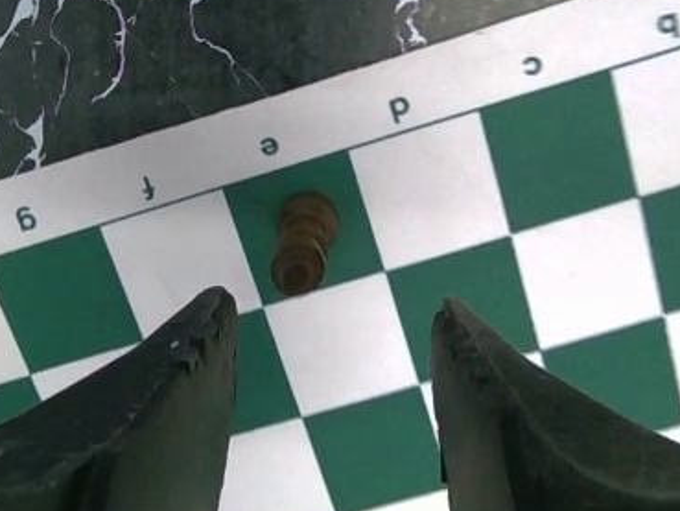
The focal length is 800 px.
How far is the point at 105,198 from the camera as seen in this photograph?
0.22 metres

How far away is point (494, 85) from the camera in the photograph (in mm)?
213

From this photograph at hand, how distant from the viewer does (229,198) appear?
223mm

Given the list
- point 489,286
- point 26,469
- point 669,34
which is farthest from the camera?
point 489,286

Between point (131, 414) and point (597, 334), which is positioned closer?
point (131, 414)

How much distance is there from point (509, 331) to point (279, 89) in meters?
0.10

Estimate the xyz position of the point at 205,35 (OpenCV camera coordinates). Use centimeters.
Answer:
(-3.6, -5.9, 21.1)

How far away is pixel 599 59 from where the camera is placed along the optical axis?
0.21 meters

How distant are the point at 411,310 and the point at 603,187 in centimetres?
6.4

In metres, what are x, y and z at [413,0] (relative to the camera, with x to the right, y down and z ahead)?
(0.020, -0.067, 0.208)

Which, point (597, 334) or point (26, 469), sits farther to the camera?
point (597, 334)

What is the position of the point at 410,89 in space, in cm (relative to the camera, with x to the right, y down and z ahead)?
(1.9, -4.5, 21.3)

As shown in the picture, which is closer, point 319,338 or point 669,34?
point 669,34

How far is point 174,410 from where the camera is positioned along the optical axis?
9.7 centimetres

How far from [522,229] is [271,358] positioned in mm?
82

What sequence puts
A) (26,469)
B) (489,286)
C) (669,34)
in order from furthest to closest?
1. (489,286)
2. (669,34)
3. (26,469)

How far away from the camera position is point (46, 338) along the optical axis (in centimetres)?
23.7

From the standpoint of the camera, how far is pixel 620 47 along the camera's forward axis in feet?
0.69

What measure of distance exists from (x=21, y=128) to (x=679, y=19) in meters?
0.18

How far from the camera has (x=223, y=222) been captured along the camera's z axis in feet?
0.74

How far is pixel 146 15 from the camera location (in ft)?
0.69

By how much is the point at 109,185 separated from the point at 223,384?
0.10 metres

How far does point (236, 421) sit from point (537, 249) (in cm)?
10.3
